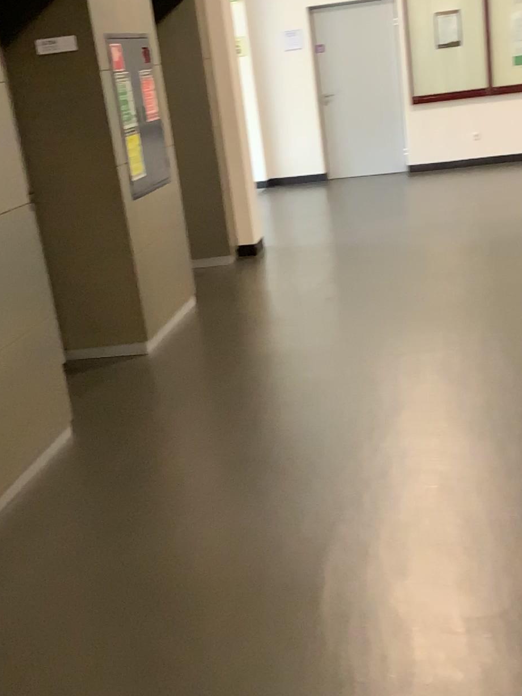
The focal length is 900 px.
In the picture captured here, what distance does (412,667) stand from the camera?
94.2 inches

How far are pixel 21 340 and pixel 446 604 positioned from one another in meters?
2.12

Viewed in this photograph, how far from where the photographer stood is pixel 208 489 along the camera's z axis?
352cm

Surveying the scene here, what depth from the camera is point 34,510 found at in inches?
140

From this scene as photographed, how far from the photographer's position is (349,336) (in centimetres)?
498

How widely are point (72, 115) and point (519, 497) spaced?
3122 millimetres

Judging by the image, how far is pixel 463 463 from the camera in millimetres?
3439

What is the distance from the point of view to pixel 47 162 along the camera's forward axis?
488cm

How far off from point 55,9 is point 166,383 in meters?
2.05

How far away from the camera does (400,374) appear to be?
4380 mm

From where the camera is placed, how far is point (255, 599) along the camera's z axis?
9.13 ft

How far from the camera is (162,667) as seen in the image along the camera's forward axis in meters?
2.53

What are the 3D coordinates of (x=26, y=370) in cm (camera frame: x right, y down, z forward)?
(-100, 9, 388)

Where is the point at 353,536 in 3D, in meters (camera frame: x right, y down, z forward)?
(0.31, 0.63, 3.06)

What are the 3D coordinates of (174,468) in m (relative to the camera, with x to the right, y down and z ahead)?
(-0.35, 0.49, 3.74)
